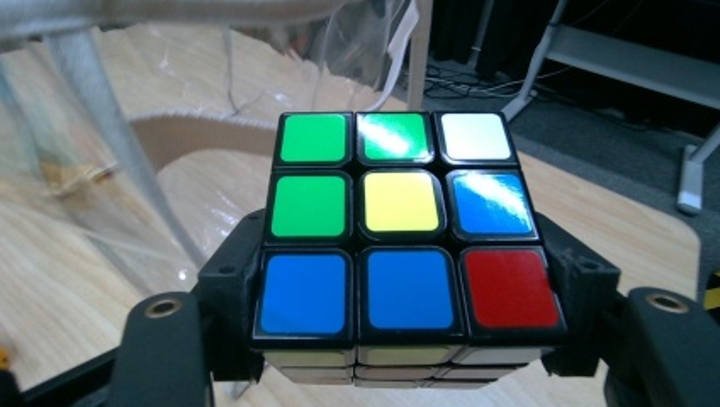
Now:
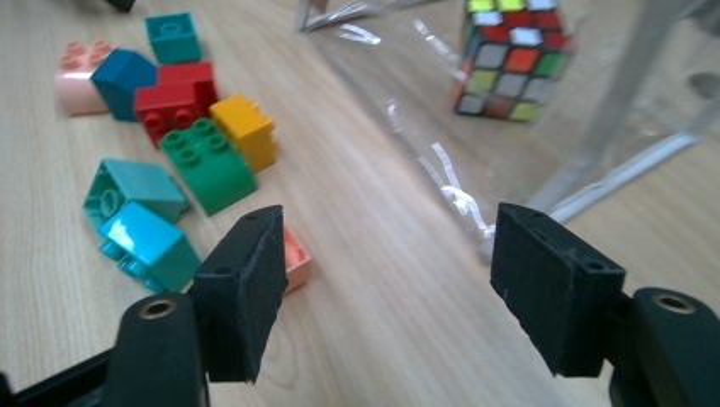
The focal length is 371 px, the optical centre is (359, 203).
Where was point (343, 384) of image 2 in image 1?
out of view
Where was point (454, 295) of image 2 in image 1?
out of view
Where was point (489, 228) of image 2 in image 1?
hidden
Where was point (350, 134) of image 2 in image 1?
[101, 304]
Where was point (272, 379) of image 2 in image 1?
out of view
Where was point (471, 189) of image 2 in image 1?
hidden
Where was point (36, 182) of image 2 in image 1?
out of view
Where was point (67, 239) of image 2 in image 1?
out of view
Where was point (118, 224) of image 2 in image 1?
out of view
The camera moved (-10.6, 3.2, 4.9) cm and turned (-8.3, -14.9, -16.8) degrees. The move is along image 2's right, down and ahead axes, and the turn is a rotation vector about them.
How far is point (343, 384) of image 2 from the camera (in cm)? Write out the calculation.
In image 1: out of view, so can't triangulate
Estimated depth ≈ 15.6 cm
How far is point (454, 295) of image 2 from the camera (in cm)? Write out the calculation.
In image 1: out of view, so can't triangulate
Estimated depth ≈ 18.3 cm
